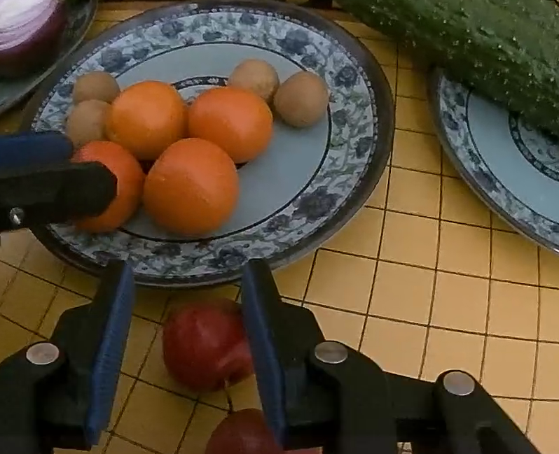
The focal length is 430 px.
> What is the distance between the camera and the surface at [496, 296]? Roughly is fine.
15 centimeters.
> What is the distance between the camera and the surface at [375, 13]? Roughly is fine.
18 centimeters.
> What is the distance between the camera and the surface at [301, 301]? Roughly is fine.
15 centimeters.
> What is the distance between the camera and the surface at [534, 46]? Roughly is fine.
15 centimeters.
